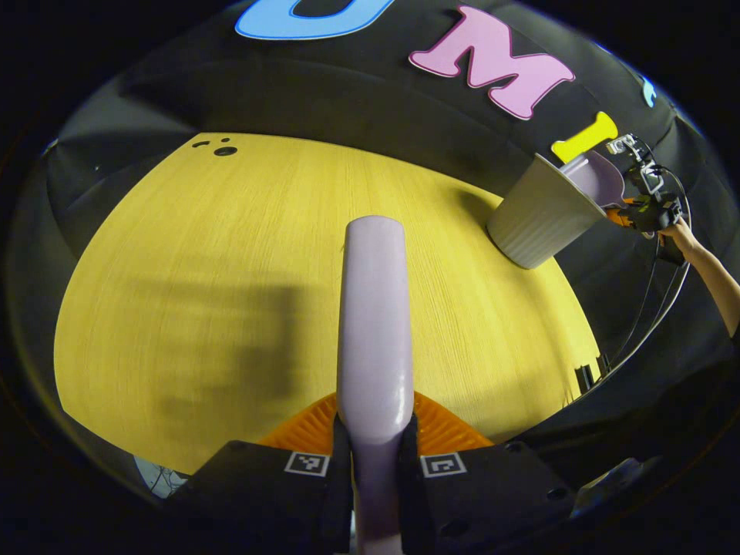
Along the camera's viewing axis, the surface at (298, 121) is 46.6cm out.
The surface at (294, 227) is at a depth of 32.4cm.
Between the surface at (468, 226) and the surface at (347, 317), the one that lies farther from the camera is the surface at (468, 226).
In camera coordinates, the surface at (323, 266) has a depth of 29.8cm.
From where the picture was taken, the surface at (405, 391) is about 9.6cm away.
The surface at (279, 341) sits 22.3cm from the camera.
